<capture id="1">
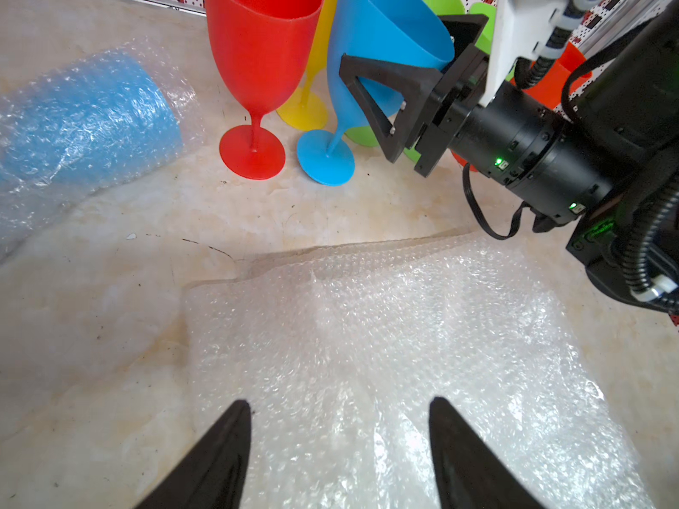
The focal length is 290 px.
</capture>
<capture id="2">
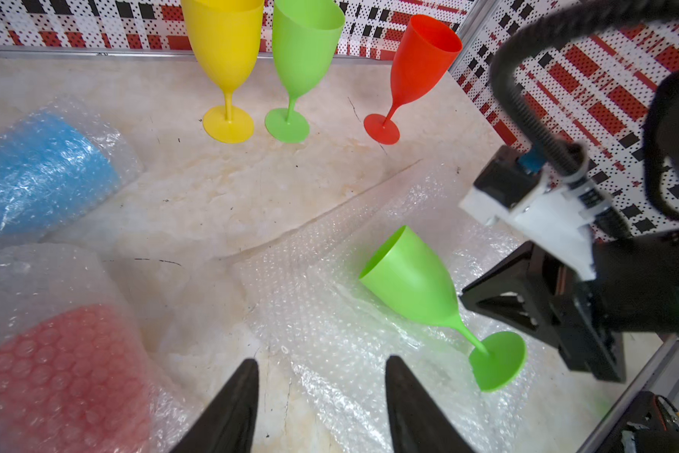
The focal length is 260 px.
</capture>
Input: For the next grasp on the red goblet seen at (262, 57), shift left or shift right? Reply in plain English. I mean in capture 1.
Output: To grasp the red goblet seen at (262, 57), the jaws have to slide left.
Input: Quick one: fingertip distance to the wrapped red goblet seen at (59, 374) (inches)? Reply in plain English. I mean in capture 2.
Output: The separation between the fingertips and the wrapped red goblet seen at (59, 374) measures 7.0 in.
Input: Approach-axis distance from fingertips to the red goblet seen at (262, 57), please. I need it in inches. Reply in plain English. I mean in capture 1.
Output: The forward offset of the red goblet seen at (262, 57) from the gripper's fingertips along the gripper's pointing direction is 7.1 in.
